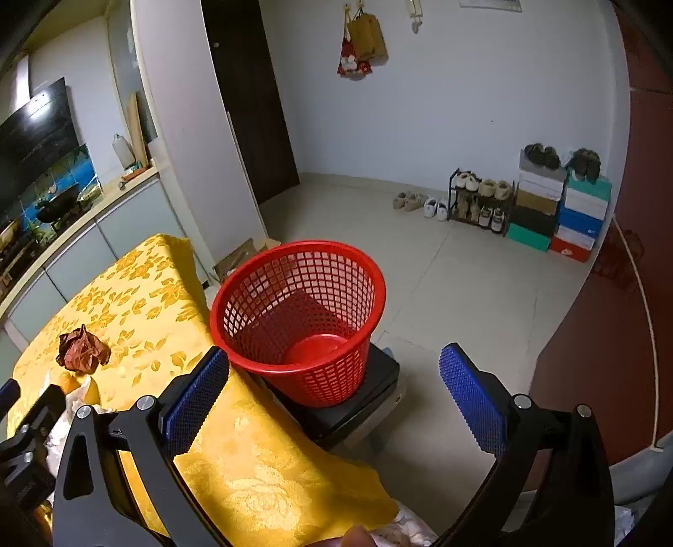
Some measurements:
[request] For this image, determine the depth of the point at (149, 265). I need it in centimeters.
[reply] Around 40.8 cm.
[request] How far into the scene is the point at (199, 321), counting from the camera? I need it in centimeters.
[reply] Around 27.8 cm.
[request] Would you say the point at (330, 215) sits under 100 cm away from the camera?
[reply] nope
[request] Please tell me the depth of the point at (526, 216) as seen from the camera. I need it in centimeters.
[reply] Approximately 116.2 cm.
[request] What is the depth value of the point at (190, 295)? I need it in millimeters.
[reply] I'd estimate 330 mm.
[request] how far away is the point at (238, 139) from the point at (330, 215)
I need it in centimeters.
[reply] ~103.4 cm
